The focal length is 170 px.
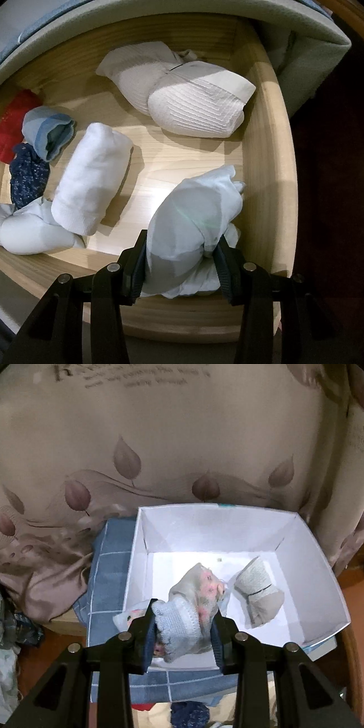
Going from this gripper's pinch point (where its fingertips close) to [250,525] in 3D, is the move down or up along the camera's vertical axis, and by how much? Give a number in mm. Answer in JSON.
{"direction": "up", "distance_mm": 82}

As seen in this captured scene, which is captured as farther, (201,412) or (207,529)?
(207,529)

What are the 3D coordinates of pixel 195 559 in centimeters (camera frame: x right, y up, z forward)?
(2.7, -2.6, 33.8)

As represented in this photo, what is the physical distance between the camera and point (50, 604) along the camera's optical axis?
0.435 metres

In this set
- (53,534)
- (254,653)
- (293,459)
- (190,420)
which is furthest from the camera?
(53,534)

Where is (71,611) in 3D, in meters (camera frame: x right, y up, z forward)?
(-0.365, -0.209, 0.453)

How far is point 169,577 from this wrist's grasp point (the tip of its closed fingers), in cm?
18.4

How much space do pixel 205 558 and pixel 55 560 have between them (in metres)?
0.487

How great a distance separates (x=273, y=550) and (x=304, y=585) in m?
0.121

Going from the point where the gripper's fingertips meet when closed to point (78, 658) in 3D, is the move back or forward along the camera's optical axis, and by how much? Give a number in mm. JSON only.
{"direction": "back", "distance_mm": 73}

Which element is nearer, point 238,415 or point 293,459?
point 238,415

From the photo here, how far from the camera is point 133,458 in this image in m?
0.268

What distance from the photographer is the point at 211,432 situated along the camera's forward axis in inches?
8.80

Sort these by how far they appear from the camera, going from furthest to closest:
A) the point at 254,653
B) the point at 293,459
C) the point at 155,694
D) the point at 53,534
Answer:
1. the point at 53,534
2. the point at 293,459
3. the point at 155,694
4. the point at 254,653

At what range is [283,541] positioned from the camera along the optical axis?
32.9 cm

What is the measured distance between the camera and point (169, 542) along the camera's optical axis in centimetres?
32.7

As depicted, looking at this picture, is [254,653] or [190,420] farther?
[190,420]

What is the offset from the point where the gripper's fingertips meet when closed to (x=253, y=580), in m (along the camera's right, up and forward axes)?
(0.116, -0.012, 0.131)

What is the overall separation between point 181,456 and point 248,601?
278mm

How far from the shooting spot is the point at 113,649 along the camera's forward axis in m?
0.065

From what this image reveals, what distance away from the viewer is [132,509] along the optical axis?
40.7cm

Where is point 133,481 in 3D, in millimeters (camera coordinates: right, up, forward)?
(-97, 129, 318)

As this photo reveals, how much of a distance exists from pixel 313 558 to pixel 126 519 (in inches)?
16.52

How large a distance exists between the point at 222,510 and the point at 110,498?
0.255 metres

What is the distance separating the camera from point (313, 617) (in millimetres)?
219

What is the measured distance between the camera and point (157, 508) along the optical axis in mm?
266

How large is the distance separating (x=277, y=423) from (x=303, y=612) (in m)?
0.333
